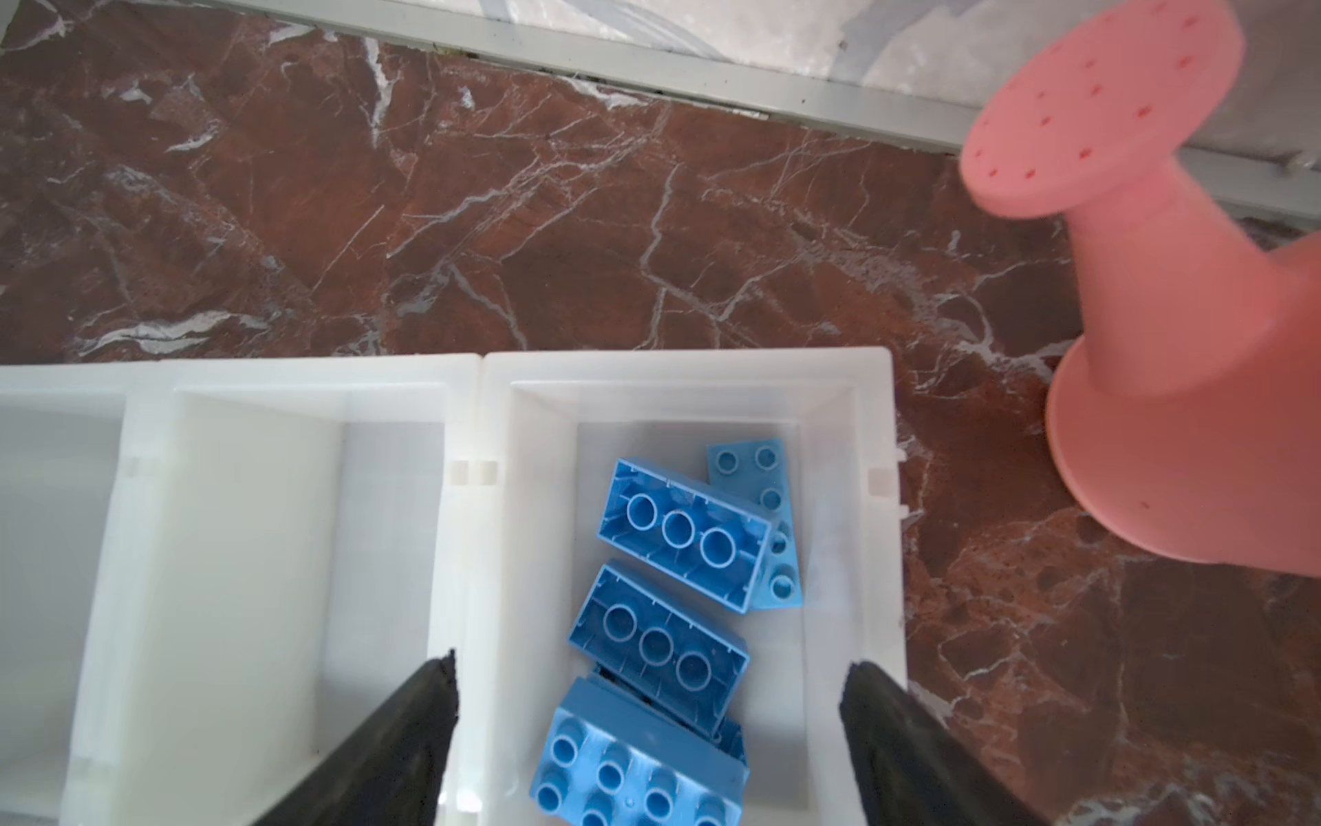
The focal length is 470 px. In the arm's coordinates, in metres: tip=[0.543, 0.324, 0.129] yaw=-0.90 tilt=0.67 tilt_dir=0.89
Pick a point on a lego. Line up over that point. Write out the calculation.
Lego: at (745, 466)
Going straight down, the gripper lands at: (675, 599)
Offset right in the image: about 0.028 m
Offset up in the image: about 0.048 m
Image right, in the arm's axes = (cos(yaw), sin(yaw)) = (cos(-0.90), sin(-0.90)) = (0.622, -0.783)
Image up, in the arm's axes = (-sin(yaw), cos(yaw)) = (0.783, 0.622)
Move = offset right * image right + offset up * image up = 0.028 * (0.622, -0.783) + 0.048 * (0.783, 0.622) = (0.055, 0.008) m
Goal = tip + move = (0.543, 0.324) + (0.055, 0.008) = (0.598, 0.332) m
Distance to move = sqrt(0.055^2 + 0.008^2) = 0.056 m
Lined up already (within 0.02 m)? 0.056 >= 0.02, so no
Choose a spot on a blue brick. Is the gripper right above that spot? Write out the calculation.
Blue brick: at (649, 641)
Going straight down, the gripper lands at: (675, 599)
Offset right in the image: about -0.010 m
Offset up in the image: about -0.015 m
Image right, in the arm's axes = (cos(yaw), sin(yaw)) = (cos(-0.90), sin(-0.90)) = (0.622, -0.783)
Image up, in the arm's axes = (-sin(yaw), cos(yaw)) = (0.783, 0.622)
Move = offset right * image right + offset up * image up = -0.010 * (0.622, -0.783) + (-0.015) * (0.783, 0.622) = (-0.018, -0.001) m
Goal = tip + move = (0.543, 0.324) + (-0.018, -0.001) = (0.525, 0.323) m
Distance to move = sqrt((-0.018)^2 + (-0.001)^2) = 0.018 m
Lined up (within 0.02 m)? 0.018 < 0.02, so yes
